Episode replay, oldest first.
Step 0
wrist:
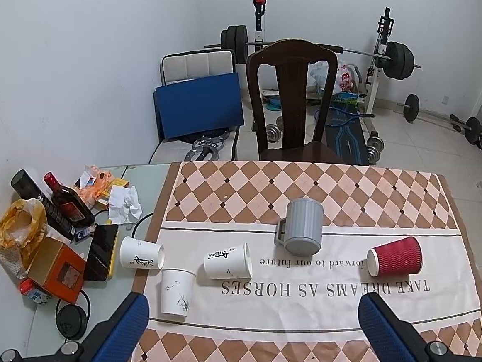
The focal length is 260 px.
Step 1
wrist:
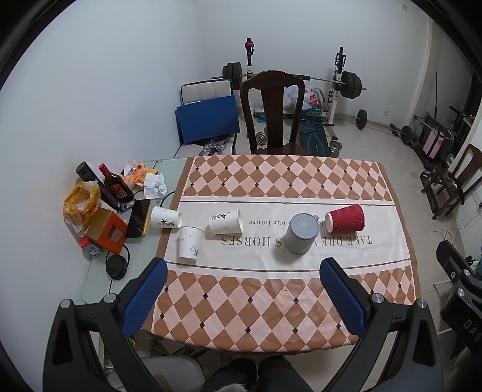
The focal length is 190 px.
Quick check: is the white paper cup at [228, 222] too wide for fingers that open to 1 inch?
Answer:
yes
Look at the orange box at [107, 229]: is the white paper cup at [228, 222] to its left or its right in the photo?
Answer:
right
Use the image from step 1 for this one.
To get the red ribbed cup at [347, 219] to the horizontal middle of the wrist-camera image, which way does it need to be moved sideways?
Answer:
left
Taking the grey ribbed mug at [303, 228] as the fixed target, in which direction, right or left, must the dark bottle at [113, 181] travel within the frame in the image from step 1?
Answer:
right
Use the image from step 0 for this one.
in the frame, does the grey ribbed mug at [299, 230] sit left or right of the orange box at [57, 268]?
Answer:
right
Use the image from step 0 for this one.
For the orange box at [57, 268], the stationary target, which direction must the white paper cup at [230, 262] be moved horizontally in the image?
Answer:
left
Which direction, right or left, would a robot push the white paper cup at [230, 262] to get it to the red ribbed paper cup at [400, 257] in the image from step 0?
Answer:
right
